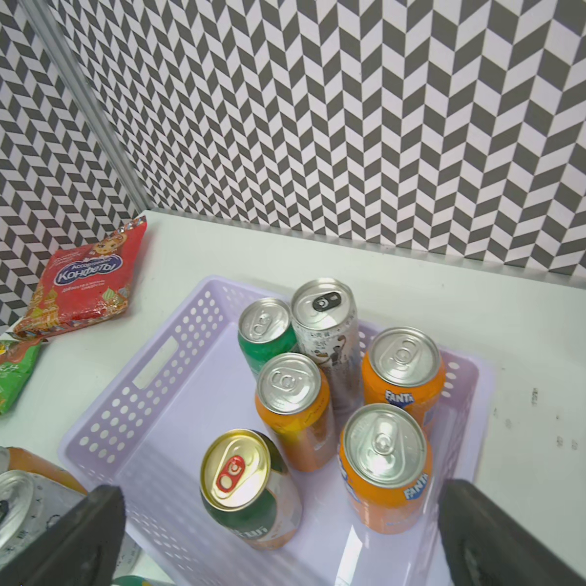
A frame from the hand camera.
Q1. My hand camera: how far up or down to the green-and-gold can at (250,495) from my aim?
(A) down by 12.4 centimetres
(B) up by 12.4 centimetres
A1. A

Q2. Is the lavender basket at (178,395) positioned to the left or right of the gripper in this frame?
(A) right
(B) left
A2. B

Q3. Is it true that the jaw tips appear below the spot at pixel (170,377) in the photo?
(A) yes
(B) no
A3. A

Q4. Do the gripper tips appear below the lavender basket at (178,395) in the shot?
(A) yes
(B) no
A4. A

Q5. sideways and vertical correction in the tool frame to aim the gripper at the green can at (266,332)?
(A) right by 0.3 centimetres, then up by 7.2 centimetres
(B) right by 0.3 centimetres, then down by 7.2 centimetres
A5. B

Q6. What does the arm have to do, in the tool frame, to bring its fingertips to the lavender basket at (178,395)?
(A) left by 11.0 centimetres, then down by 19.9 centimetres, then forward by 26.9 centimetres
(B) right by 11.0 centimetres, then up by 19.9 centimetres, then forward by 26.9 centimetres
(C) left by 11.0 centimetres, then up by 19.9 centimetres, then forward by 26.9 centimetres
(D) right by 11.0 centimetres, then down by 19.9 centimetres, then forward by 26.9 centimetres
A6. A

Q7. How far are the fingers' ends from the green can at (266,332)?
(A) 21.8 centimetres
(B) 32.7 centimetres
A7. A

